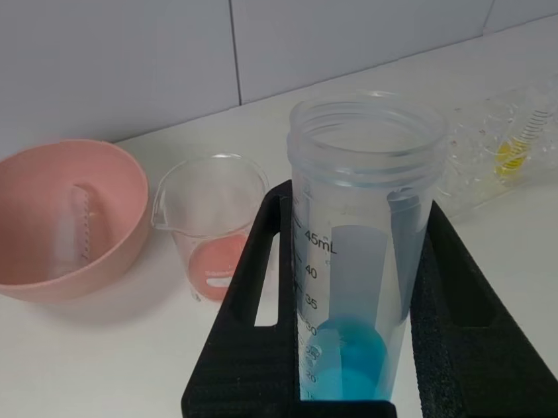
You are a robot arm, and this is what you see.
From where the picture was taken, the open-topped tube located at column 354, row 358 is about 10 centimetres away.
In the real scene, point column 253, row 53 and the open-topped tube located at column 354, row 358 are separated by 44 centimetres, point to point.
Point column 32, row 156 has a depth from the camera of 38 centimetres.
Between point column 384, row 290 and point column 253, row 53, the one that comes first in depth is point column 384, row 290.
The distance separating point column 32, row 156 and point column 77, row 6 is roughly 13 centimetres.
